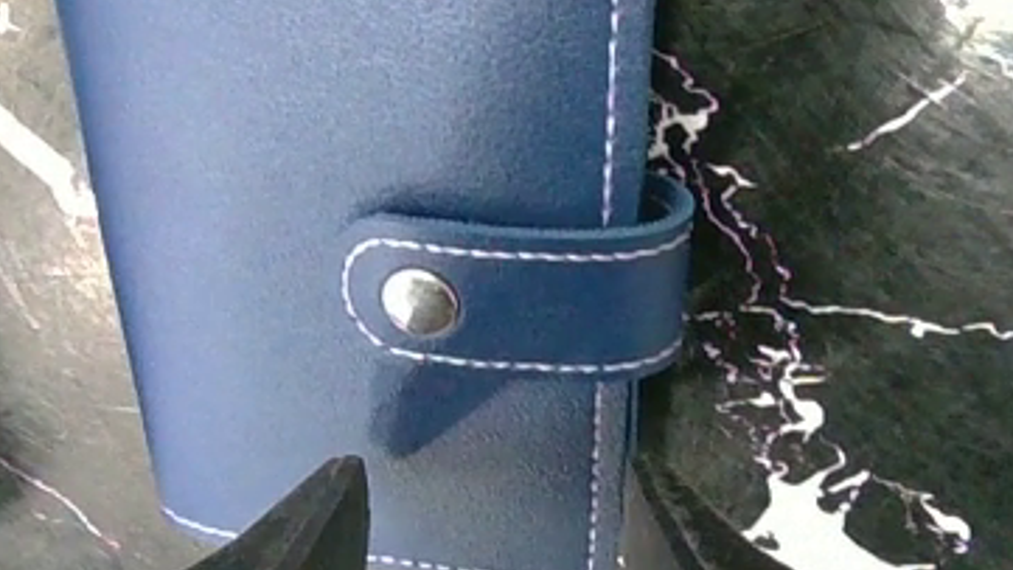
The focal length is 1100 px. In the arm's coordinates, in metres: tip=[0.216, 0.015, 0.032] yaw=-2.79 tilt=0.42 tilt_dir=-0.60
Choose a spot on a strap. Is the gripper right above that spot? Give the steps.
Strap: pixel (523, 301)
Where the gripper would land: (503, 462)
Gap right in the image ~ 0.004 m
Gap up in the image ~ 0.028 m
Image right, in the arm's axes = (cos(yaw), sin(yaw)) = (cos(-2.79), sin(-2.79)) = (-0.939, -0.344)
Image up, in the arm's axes = (-sin(yaw), cos(yaw)) = (0.344, -0.939)
Move = gap right * image right + gap up * image up = 0.004 * (-0.939, -0.344) + 0.028 * (0.344, -0.939) = (0.006, -0.028) m
Goal = tip + move = (0.216, 0.015) + (0.006, -0.028) = (0.222, -0.013) m
Length of the move = sqrt(0.006**2 + (-0.028)**2) = 0.029 m
Lined up (within 0.02 m)? 0.029 >= 0.02, so no
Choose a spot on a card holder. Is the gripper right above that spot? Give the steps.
Card holder: pixel (354, 35)
Where the gripper would land: (503, 462)
Gap right in the image ~ -0.017 m
Gap up in the image ~ 0.059 m
Image right, in the arm's axes = (cos(yaw), sin(yaw)) = (cos(-2.79), sin(-2.79)) = (-0.939, -0.344)
Image up, in the arm's axes = (-sin(yaw), cos(yaw)) = (0.344, -0.939)
Move = gap right * image right + gap up * image up = -0.017 * (-0.939, -0.344) + 0.059 * (0.344, -0.939) = (0.036, -0.050) m
Goal = tip + move = (0.216, 0.015) + (0.036, -0.050) = (0.252, -0.035) m
Length of the move = sqrt(0.036**2 + (-0.050)**2) = 0.062 m
Lined up (within 0.02 m)? 0.062 >= 0.02, so no
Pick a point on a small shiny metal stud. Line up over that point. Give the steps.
Small shiny metal stud: pixel (419, 301)
Where the gripper would land: (503, 462)
Gap right in the image ~ -0.009 m
Gap up in the image ~ 0.027 m
Image right, in the arm's axes = (cos(yaw), sin(yaw)) = (cos(-2.79), sin(-2.79)) = (-0.939, -0.344)
Image up, in the arm's axes = (-sin(yaw), cos(yaw)) = (0.344, -0.939)
Move = gap right * image right + gap up * image up = -0.009 * (-0.939, -0.344) + 0.027 * (0.344, -0.939) = (0.018, -0.022) m
Goal = tip + move = (0.216, 0.015) + (0.018, -0.022) = (0.234, -0.007) m
Length of the move = sqrt(0.018**2 + (-0.022)**2) = 0.028 m
Already lined up (within 0.02 m)? 0.028 >= 0.02, so no
